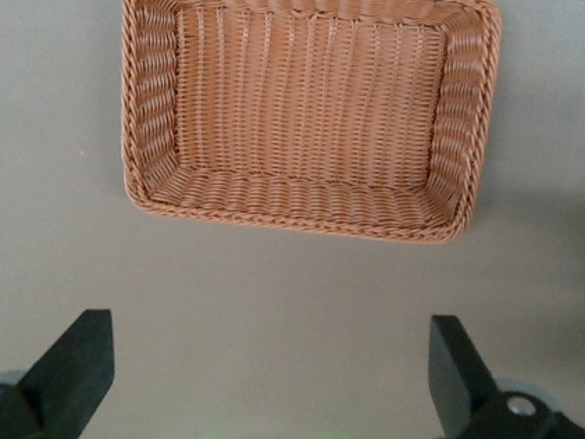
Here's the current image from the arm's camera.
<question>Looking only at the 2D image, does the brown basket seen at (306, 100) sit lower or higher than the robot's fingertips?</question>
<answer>higher</answer>
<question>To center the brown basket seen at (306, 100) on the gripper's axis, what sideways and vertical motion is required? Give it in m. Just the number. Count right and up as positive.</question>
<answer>0.010, 0.069</answer>
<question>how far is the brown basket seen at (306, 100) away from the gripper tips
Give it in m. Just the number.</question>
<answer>0.415</answer>
